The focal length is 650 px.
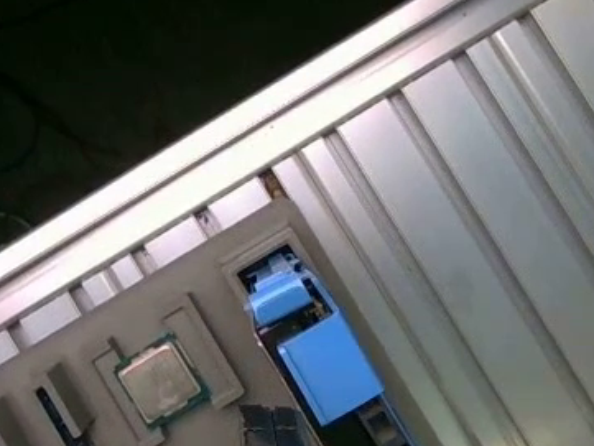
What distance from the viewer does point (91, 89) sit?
3.772ft

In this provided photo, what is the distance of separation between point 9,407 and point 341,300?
0.598 feet

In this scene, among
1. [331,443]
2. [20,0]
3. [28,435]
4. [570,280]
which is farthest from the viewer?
[20,0]

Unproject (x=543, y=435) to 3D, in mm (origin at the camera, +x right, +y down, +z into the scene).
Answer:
(128, 110, 360)

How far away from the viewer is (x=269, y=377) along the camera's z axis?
0.341 metres

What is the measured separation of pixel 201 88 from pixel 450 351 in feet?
2.955

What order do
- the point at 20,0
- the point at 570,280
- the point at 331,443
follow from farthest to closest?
1. the point at 20,0
2. the point at 570,280
3. the point at 331,443

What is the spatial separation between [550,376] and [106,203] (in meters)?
0.251

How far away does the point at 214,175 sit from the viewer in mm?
345

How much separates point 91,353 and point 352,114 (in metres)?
0.184

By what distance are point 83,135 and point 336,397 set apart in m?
1.063

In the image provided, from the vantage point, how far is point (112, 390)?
1.082 ft

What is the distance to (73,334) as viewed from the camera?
0.335m

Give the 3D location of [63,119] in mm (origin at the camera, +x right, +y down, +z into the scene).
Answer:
(-429, -190, 1149)

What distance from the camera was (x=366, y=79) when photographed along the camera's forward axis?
347 mm

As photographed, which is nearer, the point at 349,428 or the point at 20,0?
the point at 349,428

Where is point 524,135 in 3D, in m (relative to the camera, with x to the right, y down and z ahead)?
(0.119, -0.046, 0.354)

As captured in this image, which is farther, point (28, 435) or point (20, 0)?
point (20, 0)

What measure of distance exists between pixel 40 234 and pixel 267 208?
123mm

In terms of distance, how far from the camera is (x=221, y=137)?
344mm

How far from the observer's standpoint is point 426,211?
352 millimetres

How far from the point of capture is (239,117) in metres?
0.344

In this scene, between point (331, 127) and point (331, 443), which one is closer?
point (331, 443)
